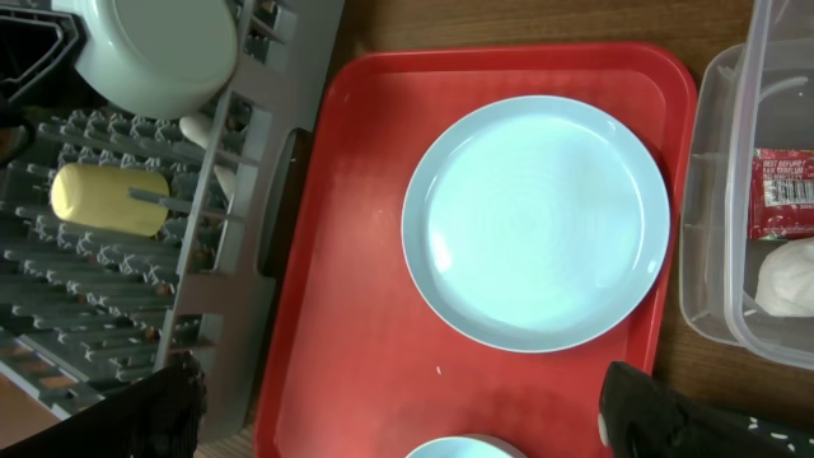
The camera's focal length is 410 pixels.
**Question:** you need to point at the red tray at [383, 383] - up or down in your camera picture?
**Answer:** down

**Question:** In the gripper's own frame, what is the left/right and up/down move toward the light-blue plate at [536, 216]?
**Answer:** right: 3.8 in, down: 1.9 in

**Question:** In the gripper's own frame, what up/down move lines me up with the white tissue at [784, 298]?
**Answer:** down: 2.1 in

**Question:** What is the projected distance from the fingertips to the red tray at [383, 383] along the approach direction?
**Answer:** 7.3 in

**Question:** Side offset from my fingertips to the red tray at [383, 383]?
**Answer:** left: 0.7 in

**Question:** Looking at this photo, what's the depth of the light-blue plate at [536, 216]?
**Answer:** 12.1 in

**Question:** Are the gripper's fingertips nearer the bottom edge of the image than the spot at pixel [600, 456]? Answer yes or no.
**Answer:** no

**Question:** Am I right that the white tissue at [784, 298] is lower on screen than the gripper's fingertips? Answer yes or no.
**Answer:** no

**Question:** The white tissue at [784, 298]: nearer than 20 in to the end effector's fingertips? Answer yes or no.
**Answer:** yes

